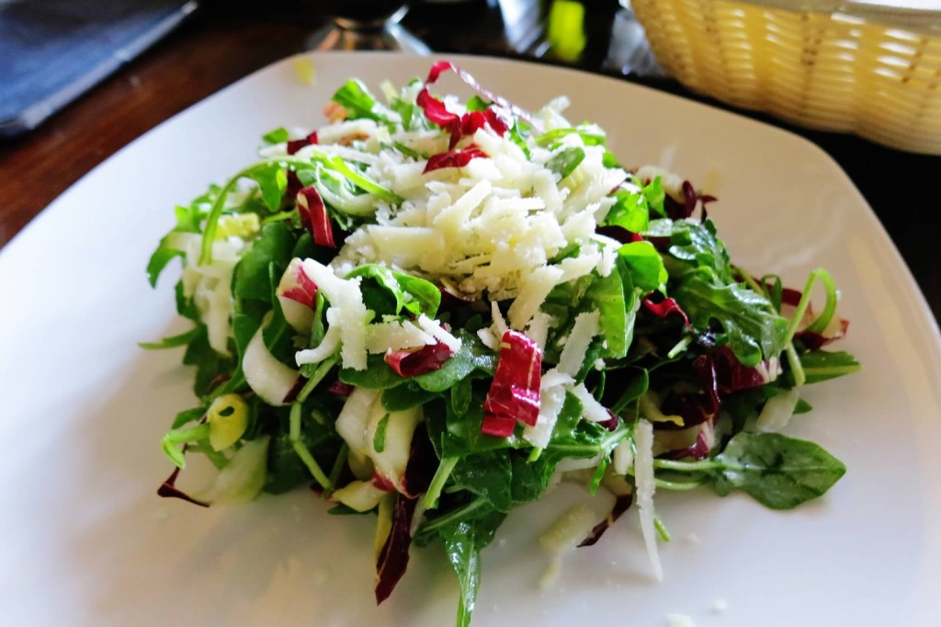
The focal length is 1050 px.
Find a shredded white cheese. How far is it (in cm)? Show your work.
Location: (645, 492)
Endpoints: (640, 420), (657, 580)
Size in the image = √((657 - 640)² + (580 - 420)²) = 161 px
Real size ≈ 4.2 cm
Depth = focal length × real size / size in the image = 1050 × 4.2 / 161 = 27.4 cm
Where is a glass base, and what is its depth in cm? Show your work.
Location: (367, 39)
Endpoints: (310, 38), (430, 49)
Size in the image = √((430 - 310)² + (49 - 38)²) = 121 px
Real size ≈ 5.9 cm
Depth = focal length × real size / size in the image = 1050 × 5.9 / 121 = 51.2 cm
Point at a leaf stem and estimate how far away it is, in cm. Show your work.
Location: (305, 451)
Endpoints: (290, 405), (324, 492)
Size in the image = √((324 - 290)² + (492 - 405)²) = 93 px
Real size ≈ 2.5 cm
Depth = focal length × real size / size in the image = 1050 × 2.5 / 93 = 28.2 cm
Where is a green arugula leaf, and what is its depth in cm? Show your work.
Location: (776, 469)
Endpoints: (715, 461), (844, 473)
Size in the image = √((844 - 715)² + (473 - 461)²) = 130 px
Real size ≈ 3.4 cm
Depth = focal length × real size / size in the image = 1050 × 3.4 / 130 = 27.5 cm
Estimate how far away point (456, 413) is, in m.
0.260
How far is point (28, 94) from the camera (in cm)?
45.1
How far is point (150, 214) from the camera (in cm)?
37.0
